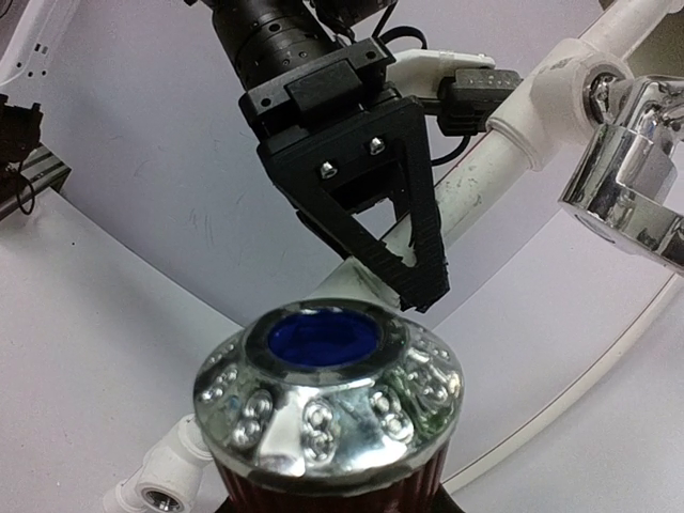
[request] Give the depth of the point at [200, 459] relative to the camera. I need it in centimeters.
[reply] 18.6 cm
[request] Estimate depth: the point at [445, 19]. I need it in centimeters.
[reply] 48.8 cm
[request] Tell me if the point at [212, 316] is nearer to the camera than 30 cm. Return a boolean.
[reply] false
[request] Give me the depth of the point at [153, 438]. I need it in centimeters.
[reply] 34.6 cm
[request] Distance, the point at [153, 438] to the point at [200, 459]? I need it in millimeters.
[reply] 219 mm
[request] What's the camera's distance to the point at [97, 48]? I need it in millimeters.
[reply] 425 mm
